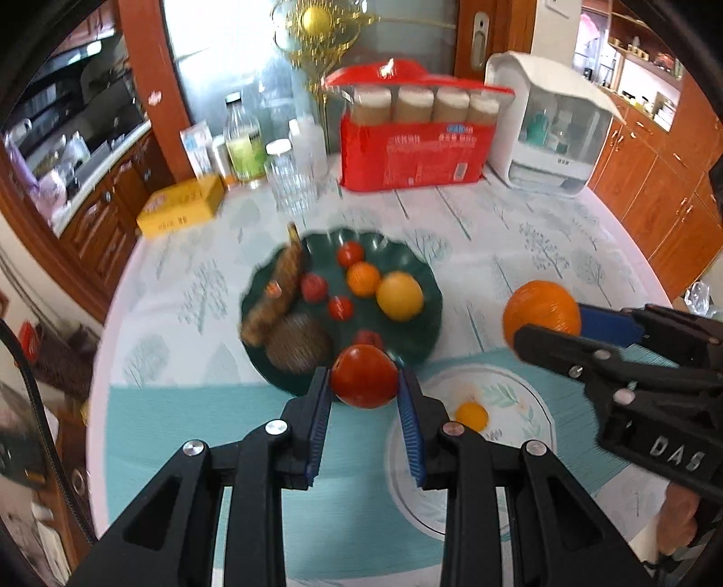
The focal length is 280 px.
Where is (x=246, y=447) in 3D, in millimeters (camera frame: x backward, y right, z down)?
(-67, -32, 40)

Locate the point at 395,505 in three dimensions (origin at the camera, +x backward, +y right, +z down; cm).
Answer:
(-22.1, 3.5, 19.5)

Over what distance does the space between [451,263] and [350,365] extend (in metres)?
0.31

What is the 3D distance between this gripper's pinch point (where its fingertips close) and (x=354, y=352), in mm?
23

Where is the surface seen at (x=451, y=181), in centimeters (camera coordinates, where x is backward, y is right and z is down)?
(-47.3, 17.4, -23.8)

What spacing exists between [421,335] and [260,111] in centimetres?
51.8

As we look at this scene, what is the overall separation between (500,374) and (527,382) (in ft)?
0.12

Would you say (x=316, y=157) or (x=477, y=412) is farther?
(x=316, y=157)

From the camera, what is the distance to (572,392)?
267 millimetres

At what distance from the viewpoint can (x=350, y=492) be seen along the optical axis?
0.23 metres

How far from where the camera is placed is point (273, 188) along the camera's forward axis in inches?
16.43

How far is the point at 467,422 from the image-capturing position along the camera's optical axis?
0.24m

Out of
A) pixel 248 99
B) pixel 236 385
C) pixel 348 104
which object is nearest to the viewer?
pixel 236 385

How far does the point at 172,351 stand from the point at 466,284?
41.1 centimetres

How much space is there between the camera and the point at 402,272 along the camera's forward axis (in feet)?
1.17

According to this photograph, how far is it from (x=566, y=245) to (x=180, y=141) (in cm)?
81.8

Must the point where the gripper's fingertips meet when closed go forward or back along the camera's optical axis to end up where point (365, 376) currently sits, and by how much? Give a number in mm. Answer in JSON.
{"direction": "back", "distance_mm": 21}

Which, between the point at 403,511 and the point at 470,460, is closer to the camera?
the point at 470,460

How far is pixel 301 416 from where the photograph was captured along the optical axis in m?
0.09

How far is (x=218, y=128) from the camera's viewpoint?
0.47m

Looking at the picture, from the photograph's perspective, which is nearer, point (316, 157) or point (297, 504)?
point (297, 504)

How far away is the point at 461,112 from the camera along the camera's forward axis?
34.3 cm

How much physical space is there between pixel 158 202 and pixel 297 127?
323mm

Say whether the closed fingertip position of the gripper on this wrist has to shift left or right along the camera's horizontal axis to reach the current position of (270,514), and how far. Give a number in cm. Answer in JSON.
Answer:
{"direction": "left", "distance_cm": 1.9}

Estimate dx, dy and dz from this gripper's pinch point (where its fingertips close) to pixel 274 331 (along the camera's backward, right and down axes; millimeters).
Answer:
(-136, -84, -10)

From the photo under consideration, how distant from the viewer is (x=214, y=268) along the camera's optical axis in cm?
38.7

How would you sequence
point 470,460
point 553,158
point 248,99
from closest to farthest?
point 470,460 → point 553,158 → point 248,99
